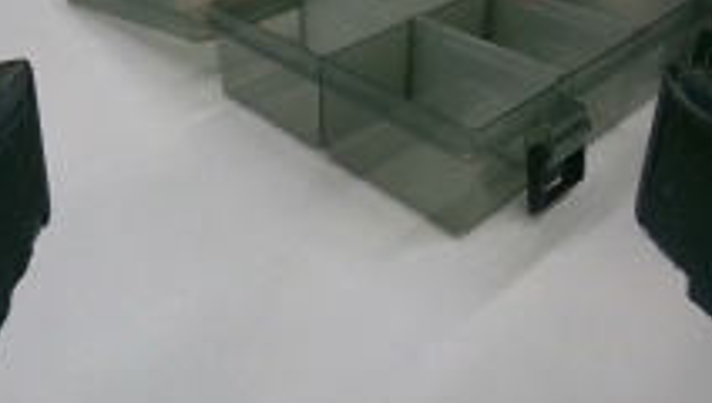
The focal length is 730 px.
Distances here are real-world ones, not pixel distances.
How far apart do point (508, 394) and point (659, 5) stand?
19.0 cm

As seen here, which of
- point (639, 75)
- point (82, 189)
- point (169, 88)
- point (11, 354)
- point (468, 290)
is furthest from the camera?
point (169, 88)

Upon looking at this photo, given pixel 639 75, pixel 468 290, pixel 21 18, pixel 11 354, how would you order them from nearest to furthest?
pixel 11 354 < pixel 468 290 < pixel 639 75 < pixel 21 18

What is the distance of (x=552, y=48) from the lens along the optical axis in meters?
0.29

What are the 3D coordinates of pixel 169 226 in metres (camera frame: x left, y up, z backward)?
(0.061, -0.008, -0.235)

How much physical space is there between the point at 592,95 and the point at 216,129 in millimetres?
138

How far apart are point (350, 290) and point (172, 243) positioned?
0.193 feet

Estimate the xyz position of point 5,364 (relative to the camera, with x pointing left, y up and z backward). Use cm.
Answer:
(9.3, -4.3, -19.0)

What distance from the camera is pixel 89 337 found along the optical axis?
19.8cm

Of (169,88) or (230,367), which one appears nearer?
(230,367)

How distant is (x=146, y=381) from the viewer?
187mm

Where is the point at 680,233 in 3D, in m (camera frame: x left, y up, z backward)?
(-0.040, -0.004, -0.094)

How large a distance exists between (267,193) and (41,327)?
0.09m

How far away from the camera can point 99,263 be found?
0.722 ft

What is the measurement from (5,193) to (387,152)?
16.8cm

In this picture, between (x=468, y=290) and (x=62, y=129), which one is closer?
(x=468, y=290)

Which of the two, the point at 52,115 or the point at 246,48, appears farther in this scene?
the point at 52,115

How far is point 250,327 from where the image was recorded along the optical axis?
204mm

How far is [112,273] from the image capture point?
21.8cm

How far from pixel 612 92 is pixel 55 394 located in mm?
206

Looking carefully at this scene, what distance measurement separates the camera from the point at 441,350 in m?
0.20

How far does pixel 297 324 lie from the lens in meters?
0.20

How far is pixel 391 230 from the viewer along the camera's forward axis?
0.24 metres
